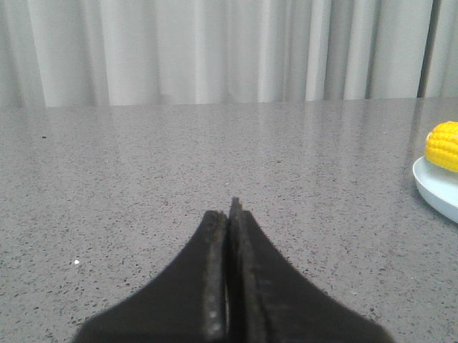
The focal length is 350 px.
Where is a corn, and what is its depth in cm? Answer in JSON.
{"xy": [441, 150], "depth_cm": 35.3}
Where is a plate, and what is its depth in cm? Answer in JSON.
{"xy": [436, 182], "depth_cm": 36.1}
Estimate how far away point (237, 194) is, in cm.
35.0
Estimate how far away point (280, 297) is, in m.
0.066
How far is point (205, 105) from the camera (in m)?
0.736
